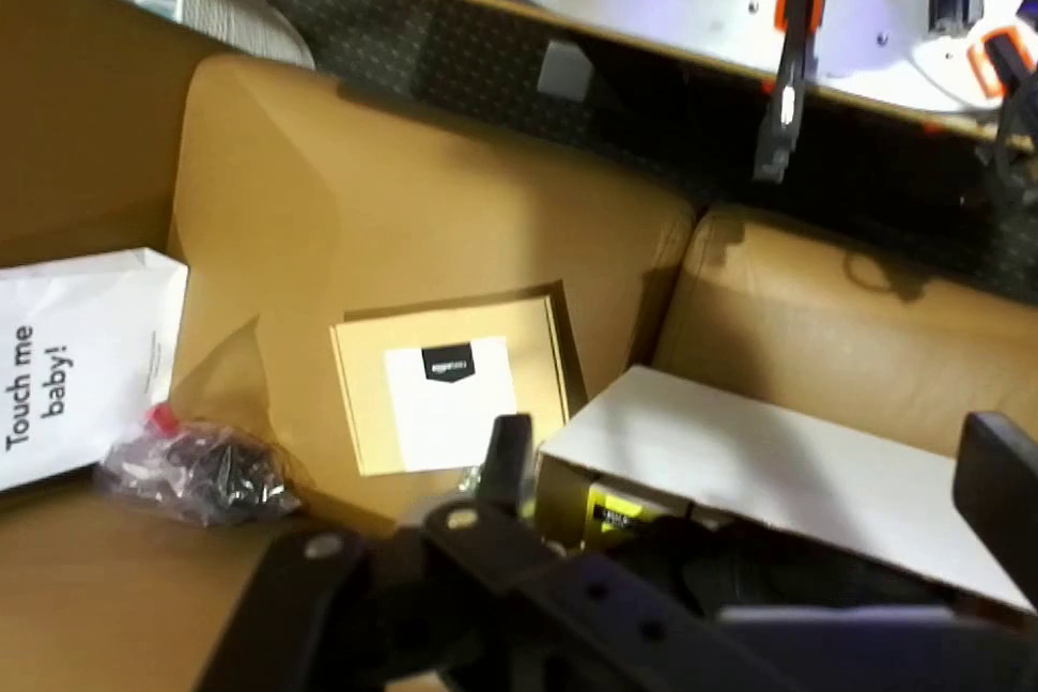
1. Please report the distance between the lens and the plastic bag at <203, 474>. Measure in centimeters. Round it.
Approximately 87 centimeters.
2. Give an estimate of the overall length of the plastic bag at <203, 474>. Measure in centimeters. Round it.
Looks like 21 centimeters.
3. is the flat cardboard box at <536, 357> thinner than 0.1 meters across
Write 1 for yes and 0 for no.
0
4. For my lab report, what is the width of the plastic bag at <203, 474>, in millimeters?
Approximately 112 millimeters.
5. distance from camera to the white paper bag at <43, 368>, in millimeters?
Roughly 783 millimeters from the viewpoint.
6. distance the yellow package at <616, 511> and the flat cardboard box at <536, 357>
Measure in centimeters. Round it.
About 17 centimeters.
